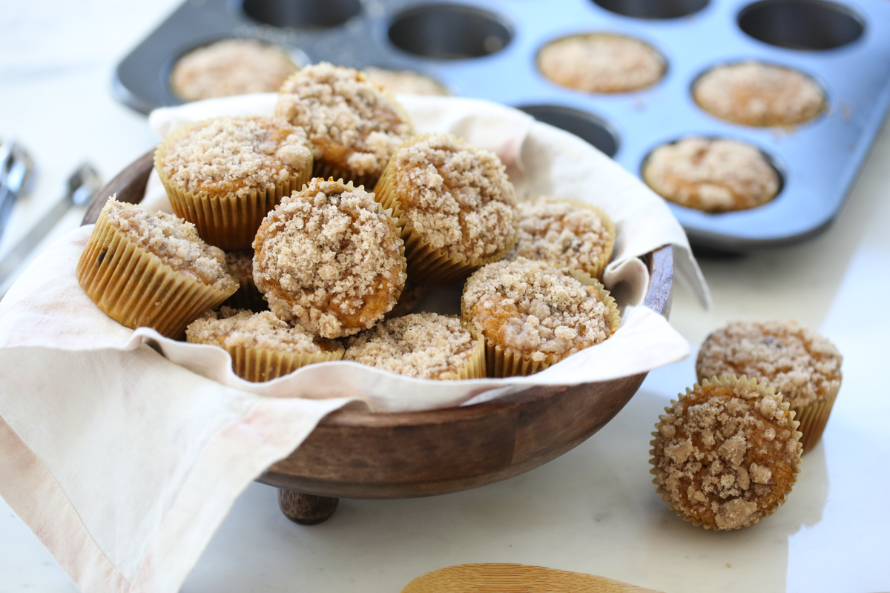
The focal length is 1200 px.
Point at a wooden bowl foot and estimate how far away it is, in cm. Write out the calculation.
Pixel: (306, 507)
Edge pixels: (279, 502), (335, 509)
Span in the image = sqrt((335 - 279)**2 + (509 - 502)**2) = 56 px
Actual span ~ 2.5 cm
Distance from the camera = focal length * actual span / span in the image = 1200 * 2.5 / 56 = 53.6 cm
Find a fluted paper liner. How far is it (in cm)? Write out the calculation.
Pixel: (141, 284)
Edge pixels: (81, 253), (199, 313)
Span in the image = sqrt((199 - 81)**2 + (313 - 253)**2) = 132 px
Actual span ~ 5.3 cm
Distance from the camera = focal length * actual span / span in the image = 1200 * 5.3 / 132 = 48.2 cm
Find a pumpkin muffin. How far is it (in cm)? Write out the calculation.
Pixel: (330, 259)
Edge pixels: (291, 196), (369, 327)
Span in the image = sqrt((369 - 291)**2 + (327 - 196)**2) = 152 px
Actual span ~ 6.2 cm
Distance from the camera = focal length * actual span / span in the image = 1200 * 6.2 / 152 = 48.9 cm
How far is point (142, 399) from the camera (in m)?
0.46
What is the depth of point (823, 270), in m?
0.71
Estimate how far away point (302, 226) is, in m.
0.48
